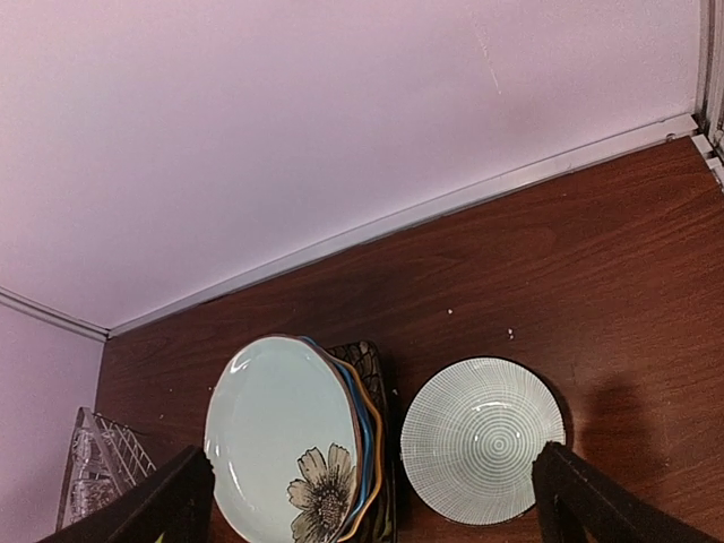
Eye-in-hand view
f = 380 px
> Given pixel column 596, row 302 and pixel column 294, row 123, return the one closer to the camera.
Pixel column 596, row 302.
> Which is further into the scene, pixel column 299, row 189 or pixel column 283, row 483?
Pixel column 299, row 189.
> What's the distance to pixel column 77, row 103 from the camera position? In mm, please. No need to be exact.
256 millimeters.
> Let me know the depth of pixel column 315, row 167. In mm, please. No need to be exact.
359 millimeters.
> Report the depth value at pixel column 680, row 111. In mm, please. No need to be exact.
267 millimeters.
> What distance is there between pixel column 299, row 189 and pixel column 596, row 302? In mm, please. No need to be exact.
298 millimeters.
